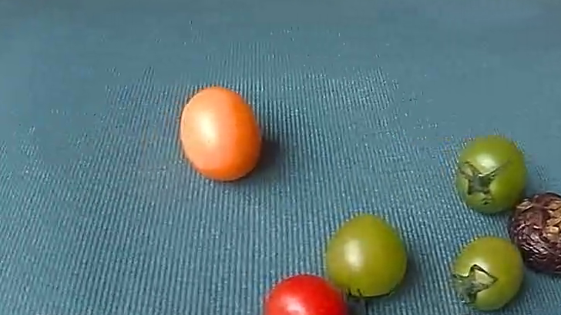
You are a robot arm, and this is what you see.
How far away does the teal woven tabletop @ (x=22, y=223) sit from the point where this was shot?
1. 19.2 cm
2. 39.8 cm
1

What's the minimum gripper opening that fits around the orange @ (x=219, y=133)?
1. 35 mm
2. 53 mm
1

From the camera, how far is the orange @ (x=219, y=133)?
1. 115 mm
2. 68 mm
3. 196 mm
3

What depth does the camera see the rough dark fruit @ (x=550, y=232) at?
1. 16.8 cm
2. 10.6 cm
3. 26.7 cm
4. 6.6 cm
1

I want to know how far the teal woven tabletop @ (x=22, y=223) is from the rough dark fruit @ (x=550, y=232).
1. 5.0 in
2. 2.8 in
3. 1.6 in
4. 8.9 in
4

